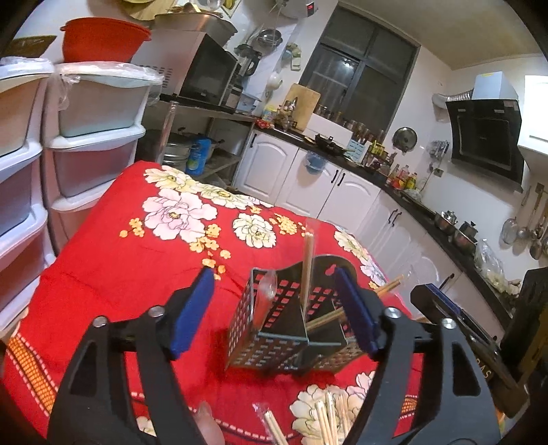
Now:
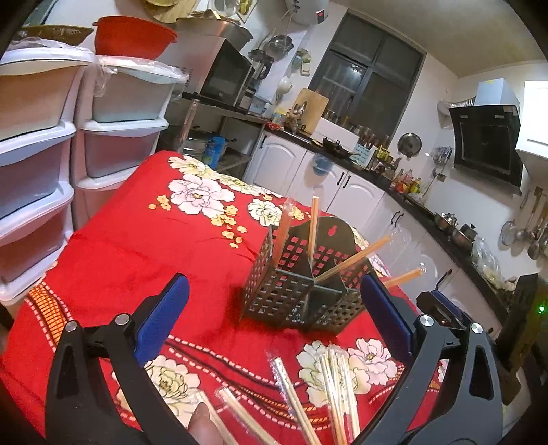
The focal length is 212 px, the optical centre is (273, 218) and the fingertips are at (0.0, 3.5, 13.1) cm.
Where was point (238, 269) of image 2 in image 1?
[221, 307]
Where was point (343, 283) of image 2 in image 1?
[342, 333]
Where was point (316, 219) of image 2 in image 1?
[311, 260]
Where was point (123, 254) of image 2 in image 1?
[93, 296]
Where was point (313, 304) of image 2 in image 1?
[309, 352]
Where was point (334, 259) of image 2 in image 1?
[331, 299]
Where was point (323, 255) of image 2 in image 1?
[319, 296]
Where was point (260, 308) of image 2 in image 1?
[246, 361]
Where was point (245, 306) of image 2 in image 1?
[230, 358]
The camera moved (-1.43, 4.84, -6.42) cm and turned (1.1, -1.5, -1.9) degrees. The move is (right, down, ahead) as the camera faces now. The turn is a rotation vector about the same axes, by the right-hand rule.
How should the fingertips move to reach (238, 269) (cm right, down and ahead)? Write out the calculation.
In image 1: (221, 307)
Lens distortion: too large to triangulate
Depth by eye ~ 35.2 cm
Right of the camera ~ -6.0 cm
Down from the camera ~ 8.6 cm
From the fingertips = (right, down, depth) - fingertips = (-6.0, 8.6, 35.2) - (0.0, 3.5, 13.1) = (-6.0, 5.1, 22.1) cm
Between the fingers? no
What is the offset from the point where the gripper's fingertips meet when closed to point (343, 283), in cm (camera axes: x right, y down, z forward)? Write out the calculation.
In image 1: (342, 333)
Lens distortion: too large to triangulate
Depth by eye ~ 26.2 cm
Right of the camera ~ 9.3 cm
Down from the camera ~ 8.7 cm
From the fingertips = (right, down, depth) - fingertips = (9.3, 8.7, 26.2) - (0.0, 3.5, 13.1) = (9.3, 5.2, 13.1) cm
Between the fingers? no
